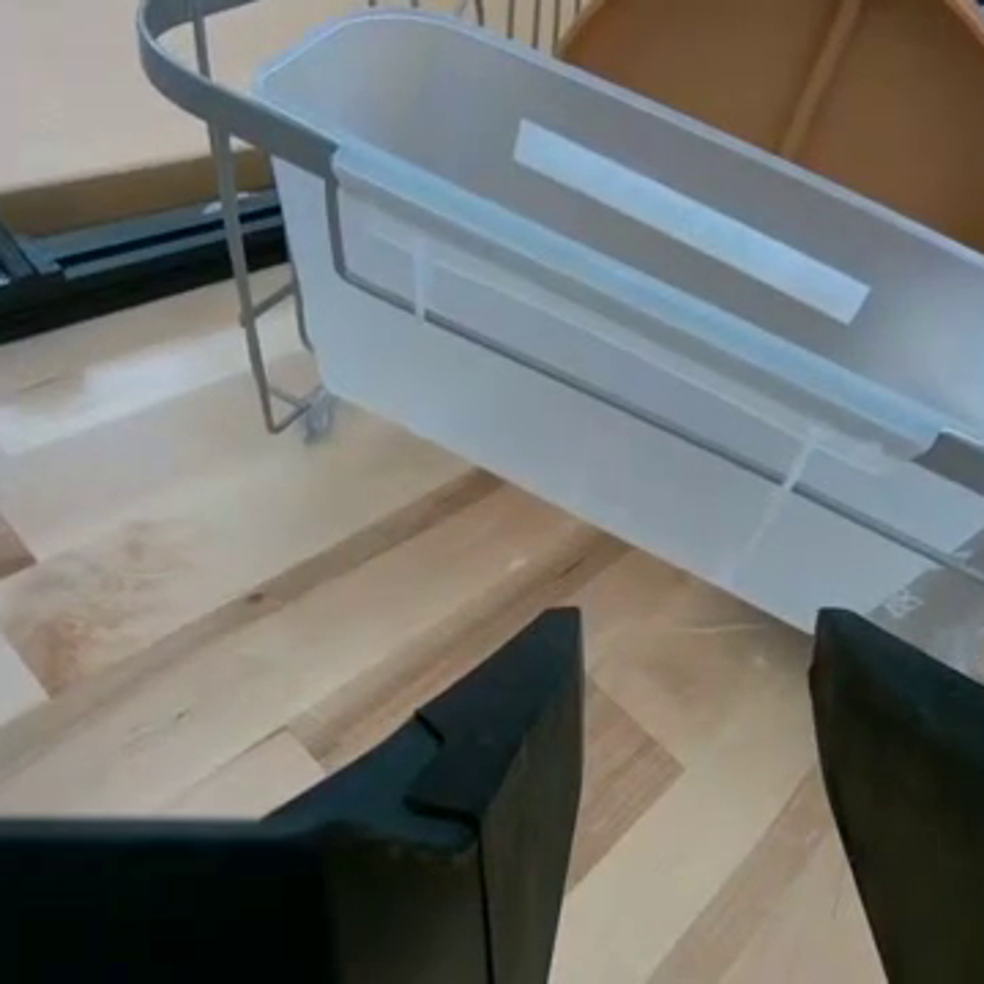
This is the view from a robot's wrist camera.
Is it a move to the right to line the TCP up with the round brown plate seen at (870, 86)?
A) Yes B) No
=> A)
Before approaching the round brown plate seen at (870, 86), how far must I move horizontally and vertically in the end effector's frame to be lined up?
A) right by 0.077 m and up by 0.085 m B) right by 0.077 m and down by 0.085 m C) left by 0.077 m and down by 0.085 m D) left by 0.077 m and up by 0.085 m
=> A)
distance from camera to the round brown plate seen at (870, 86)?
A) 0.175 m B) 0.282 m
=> B)
